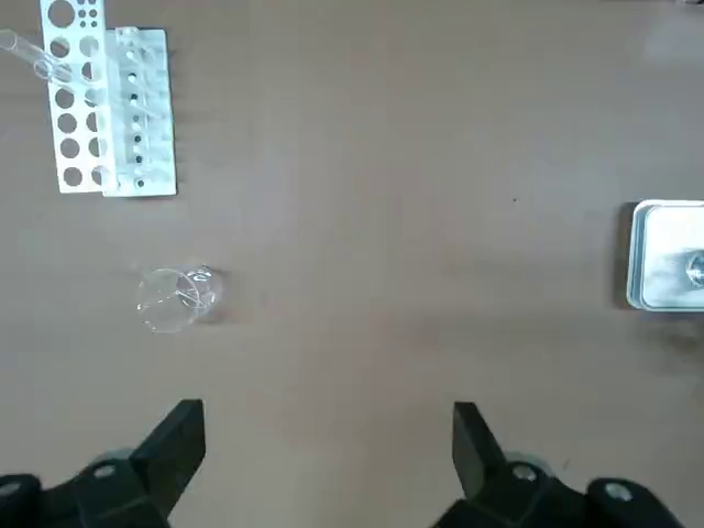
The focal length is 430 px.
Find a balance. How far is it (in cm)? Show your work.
Location: (666, 259)
Endpoints: (665, 200), (665, 311)
Span in the image = 311 - 200 = 111 px
True span ≈ 14.8 cm
Depth = focal length * true span / span in the image = 430 * 14.8 / 111 = 57.3 cm
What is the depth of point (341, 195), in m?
0.595
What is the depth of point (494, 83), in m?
0.577
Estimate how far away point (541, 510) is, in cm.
8.5
